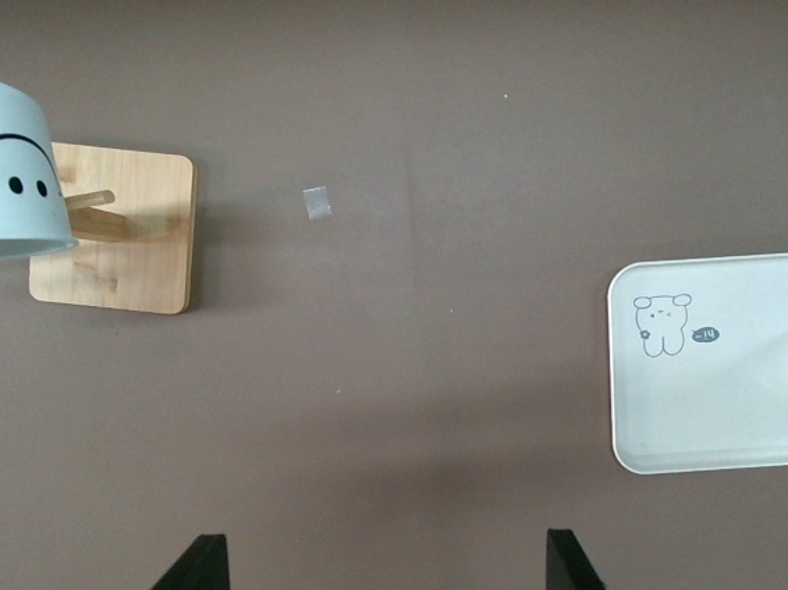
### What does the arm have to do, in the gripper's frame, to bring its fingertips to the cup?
left by 21.1 centimeters, up by 14.0 centimeters, forward by 13.3 centimeters

